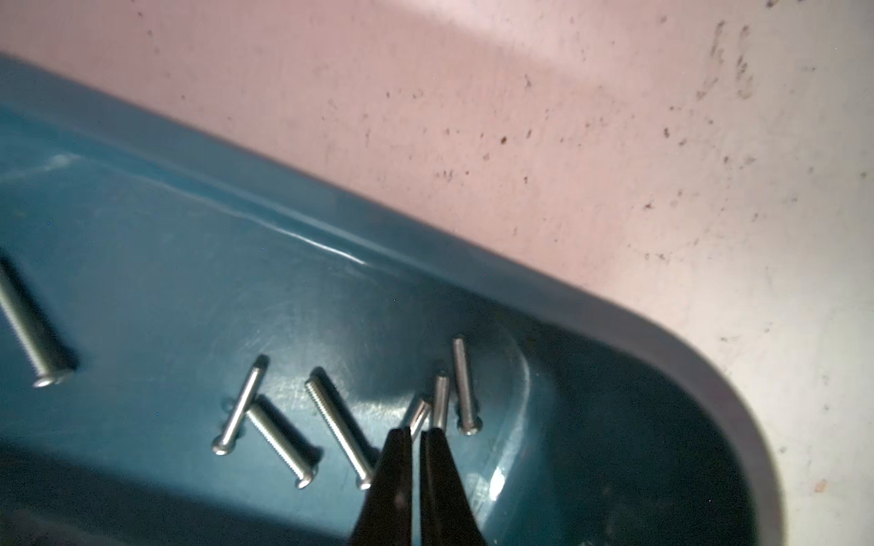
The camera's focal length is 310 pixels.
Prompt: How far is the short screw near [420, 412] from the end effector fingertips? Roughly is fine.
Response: Approximately 2 cm

